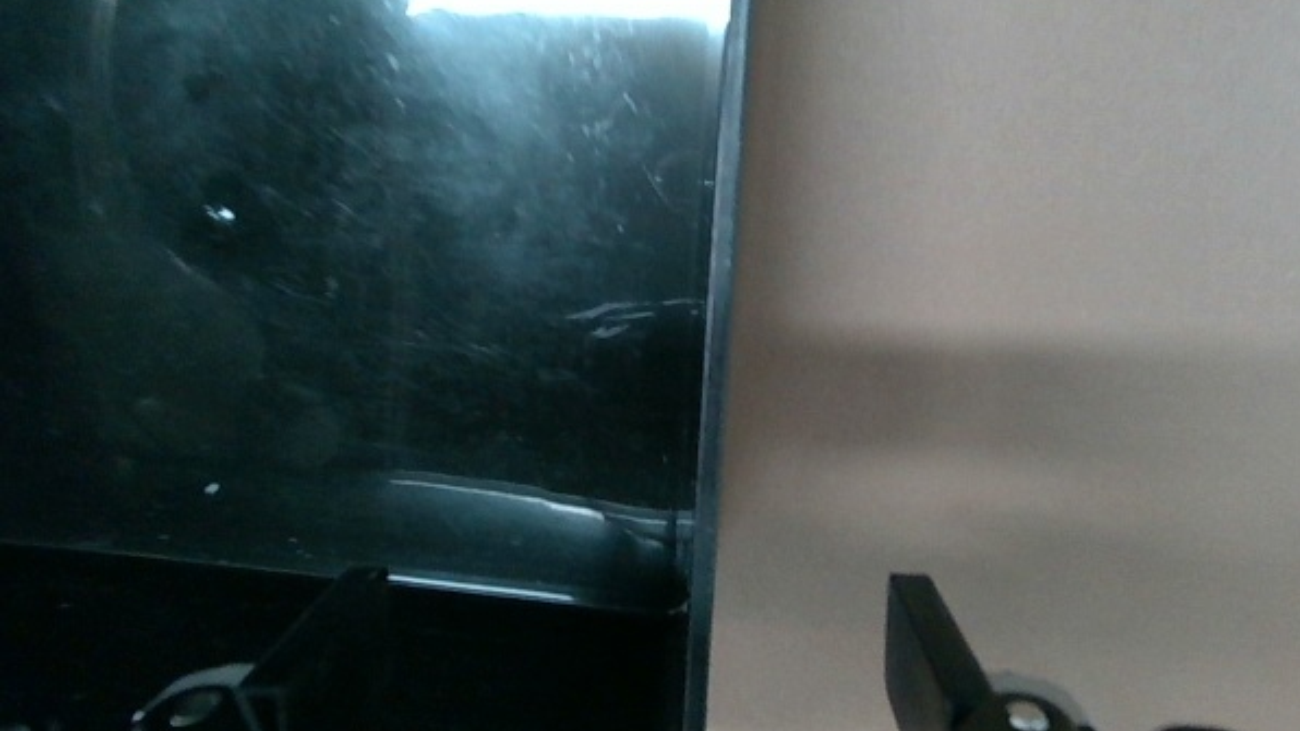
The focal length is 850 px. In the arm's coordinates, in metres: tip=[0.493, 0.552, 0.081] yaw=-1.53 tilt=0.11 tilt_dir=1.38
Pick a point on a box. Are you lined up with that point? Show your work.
Box: pixel (376, 42)
Going straight down, the gripper lands at: (695, 464)
Offset right in the image ≈ -0.093 m
Offset up in the image ≈ 0.125 m
Image right, in the arm's axes = (cos(yaw), sin(yaw)) = (cos(-1.53), sin(-1.53)) = (0.041, -0.999)
Image up, in the arm's axes = (-sin(yaw), cos(yaw)) = (0.999, 0.041)
Move = offset right · image right + offset up · image up = -0.093 · (0.041, -0.999) + 0.125 · (0.999, 0.041) = (0.121, 0.098) m
Target = tip + move = (0.493, 0.552) + (0.121, 0.098) = (0.614, 0.650) m
Length of the move = √(0.121² + 0.098²) = 0.156 m
Lined up (within 0.02 m)? 0.156 ≥ 0.02, so no
